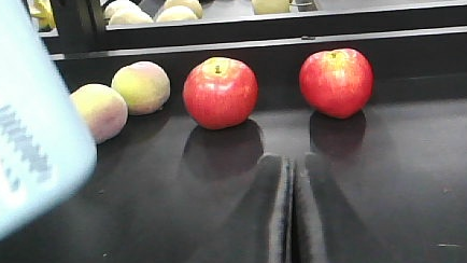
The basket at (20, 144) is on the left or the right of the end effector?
left
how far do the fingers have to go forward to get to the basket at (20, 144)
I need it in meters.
0.183
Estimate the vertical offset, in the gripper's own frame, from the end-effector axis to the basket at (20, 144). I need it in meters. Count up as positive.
-0.091
